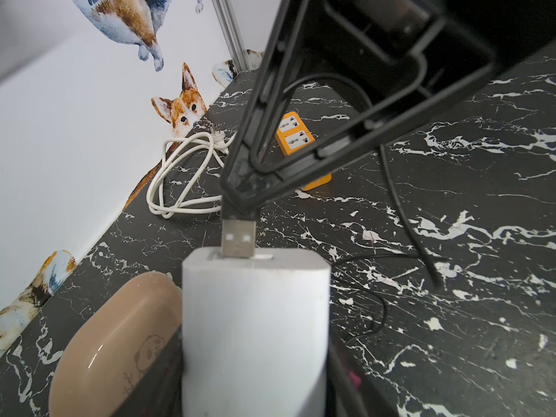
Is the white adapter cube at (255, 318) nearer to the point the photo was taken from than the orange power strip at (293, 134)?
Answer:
yes
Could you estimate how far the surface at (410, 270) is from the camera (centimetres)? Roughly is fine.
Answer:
27 centimetres
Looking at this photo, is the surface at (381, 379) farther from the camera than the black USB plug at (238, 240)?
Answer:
yes
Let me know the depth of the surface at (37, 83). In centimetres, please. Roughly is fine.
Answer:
33 centimetres
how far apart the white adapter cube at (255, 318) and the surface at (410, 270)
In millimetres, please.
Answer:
247 millimetres
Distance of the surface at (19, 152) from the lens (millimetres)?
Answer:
327 millimetres
